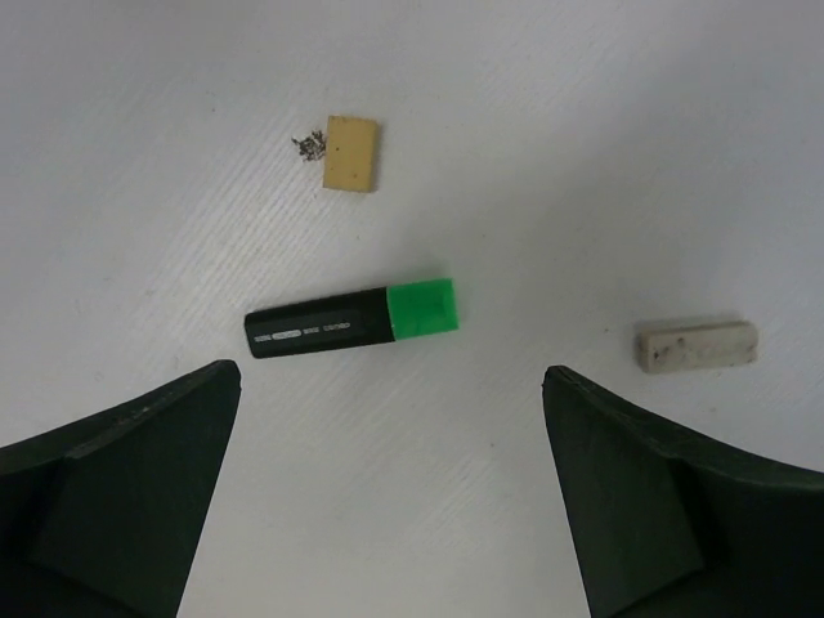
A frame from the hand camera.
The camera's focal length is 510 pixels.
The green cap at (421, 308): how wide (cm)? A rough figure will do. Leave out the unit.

3

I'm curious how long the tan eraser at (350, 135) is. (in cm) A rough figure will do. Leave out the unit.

3

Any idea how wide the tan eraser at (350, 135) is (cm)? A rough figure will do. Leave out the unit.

2

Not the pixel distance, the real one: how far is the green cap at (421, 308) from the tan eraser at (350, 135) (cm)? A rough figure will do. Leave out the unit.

8

